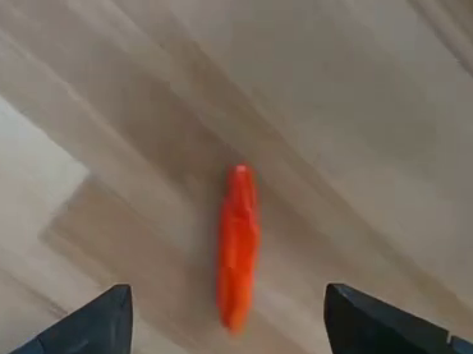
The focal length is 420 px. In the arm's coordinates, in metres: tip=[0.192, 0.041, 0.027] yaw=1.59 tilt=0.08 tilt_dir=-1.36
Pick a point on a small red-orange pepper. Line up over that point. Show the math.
Small red-orange pepper: at (235, 247)
Spot straight below the gripper: (238, 253)
Offset right in the picture ≈ -0.001 m
Offset up in the picture ≈ 0.002 m
Picture right, in the arm's axes = (cos(yaw), sin(yaw)) = (cos(1.59), sin(1.59)) = (-0.019, 1.000)
Picture up, in the arm's axes = (-sin(yaw), cos(yaw)) = (-1.000, -0.019)
Move = offset right × picture right + offset up × picture up = -0.001 × (-0.019, 1.000) + 0.002 × (-1.000, -0.019) = (-0.002, -0.001) m
Target = tip + move = (0.192, 0.041) + (-0.002, -0.001) = (0.190, 0.040) m
Distance to move = √((-0.002)² + (-0.001)²) = 0.002 m
Lined up before the move (within 0.02 m)? 0.002 < 0.02, so yes
